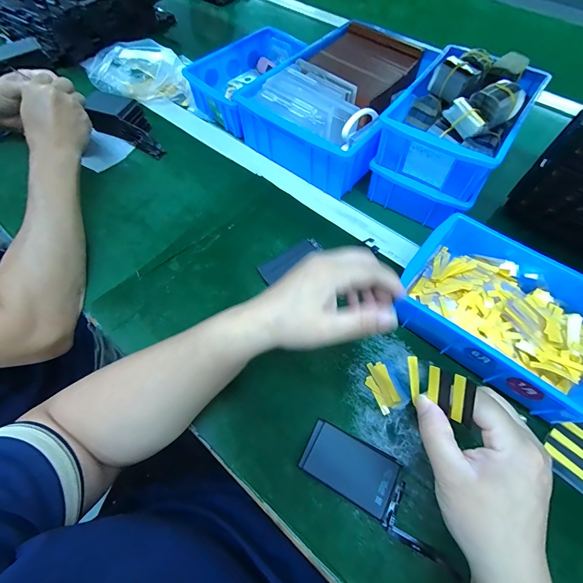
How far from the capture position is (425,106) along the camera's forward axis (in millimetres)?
366

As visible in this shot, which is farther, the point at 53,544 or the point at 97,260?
the point at 97,260

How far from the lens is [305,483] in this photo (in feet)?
0.924

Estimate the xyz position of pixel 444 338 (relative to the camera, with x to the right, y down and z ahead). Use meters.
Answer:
(0.155, 0.047, 0.311)

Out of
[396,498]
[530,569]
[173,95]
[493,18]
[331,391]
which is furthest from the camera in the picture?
[493,18]

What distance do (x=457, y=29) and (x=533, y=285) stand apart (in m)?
0.708

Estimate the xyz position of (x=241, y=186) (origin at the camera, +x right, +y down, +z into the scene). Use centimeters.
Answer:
(-7.5, -15.8, 46.1)

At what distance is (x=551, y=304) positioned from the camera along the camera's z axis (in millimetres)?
328

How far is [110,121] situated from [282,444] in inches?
23.14

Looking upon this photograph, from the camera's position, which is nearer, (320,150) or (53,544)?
(53,544)

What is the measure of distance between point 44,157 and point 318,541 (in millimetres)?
505

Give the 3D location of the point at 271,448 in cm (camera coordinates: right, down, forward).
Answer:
(-2.0, 15.2, 29.7)

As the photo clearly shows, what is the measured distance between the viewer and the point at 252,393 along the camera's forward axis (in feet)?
1.053

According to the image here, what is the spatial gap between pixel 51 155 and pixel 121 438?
35.1 centimetres

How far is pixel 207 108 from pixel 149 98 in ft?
0.355

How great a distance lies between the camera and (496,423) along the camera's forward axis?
19.2 cm

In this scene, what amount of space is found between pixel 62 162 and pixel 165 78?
26.9 centimetres

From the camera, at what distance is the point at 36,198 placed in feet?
1.180

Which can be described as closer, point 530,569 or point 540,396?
point 530,569

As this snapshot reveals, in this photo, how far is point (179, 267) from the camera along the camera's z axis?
0.391 metres

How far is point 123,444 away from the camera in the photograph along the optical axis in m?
0.255

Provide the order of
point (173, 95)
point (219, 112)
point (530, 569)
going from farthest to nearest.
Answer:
point (173, 95)
point (219, 112)
point (530, 569)

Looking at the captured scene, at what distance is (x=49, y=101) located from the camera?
0.375 meters
